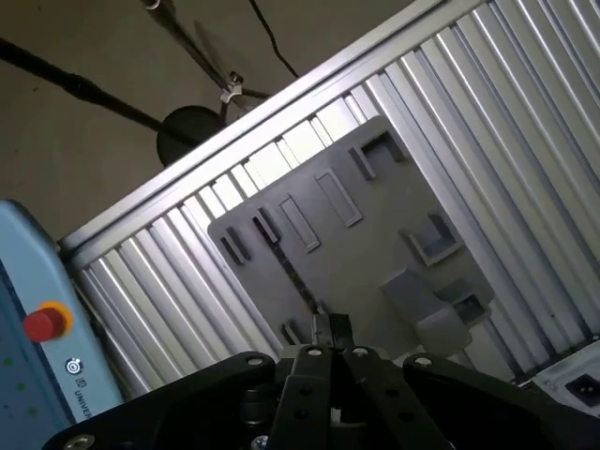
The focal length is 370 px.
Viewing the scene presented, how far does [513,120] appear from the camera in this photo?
1.161 feet

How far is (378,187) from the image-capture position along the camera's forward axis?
0.359 m

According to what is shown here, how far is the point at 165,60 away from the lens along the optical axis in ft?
3.656

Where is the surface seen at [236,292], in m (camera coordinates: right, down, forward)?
(-0.065, 0.065, 0.380)

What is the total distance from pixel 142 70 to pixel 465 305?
114.1 centimetres

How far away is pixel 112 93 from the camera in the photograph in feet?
3.705

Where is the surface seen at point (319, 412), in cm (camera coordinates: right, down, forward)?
(0.4, 4.0, 8.1)

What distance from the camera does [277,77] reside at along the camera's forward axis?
1.106 meters

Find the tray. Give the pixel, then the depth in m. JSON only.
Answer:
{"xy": [376, 235], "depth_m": 0.363}

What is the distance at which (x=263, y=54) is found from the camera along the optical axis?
110.0cm

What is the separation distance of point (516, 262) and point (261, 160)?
0.895ft

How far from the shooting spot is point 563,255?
36.4 cm

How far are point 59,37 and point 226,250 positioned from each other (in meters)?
1.182

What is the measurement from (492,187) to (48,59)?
132.1 centimetres

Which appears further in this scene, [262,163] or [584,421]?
[262,163]

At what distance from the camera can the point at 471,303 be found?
349 mm

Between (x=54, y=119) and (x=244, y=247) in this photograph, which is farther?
(x=54, y=119)

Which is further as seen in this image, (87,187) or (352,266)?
(87,187)
